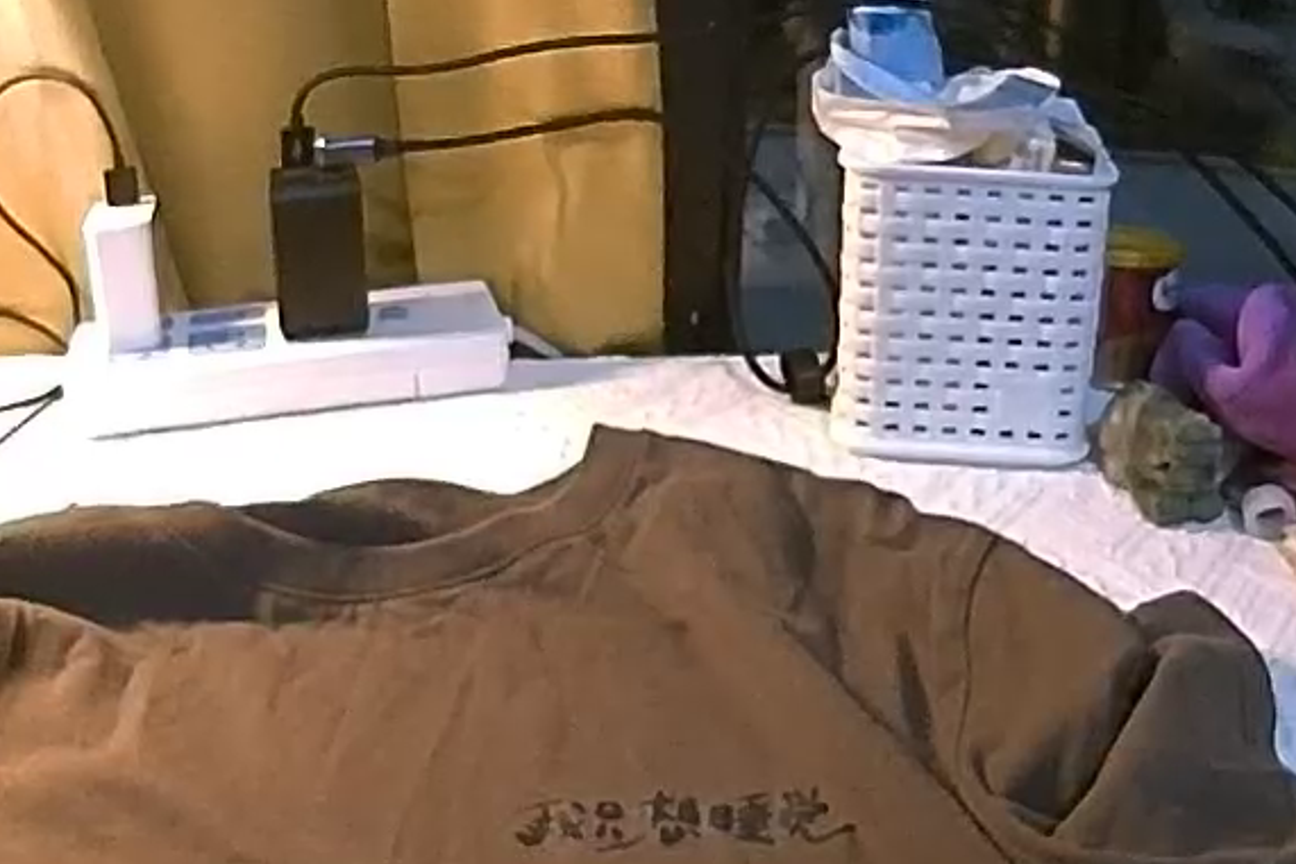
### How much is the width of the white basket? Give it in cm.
Roughly 9.7 cm.

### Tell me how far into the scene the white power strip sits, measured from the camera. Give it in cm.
Roughly 57.0 cm.

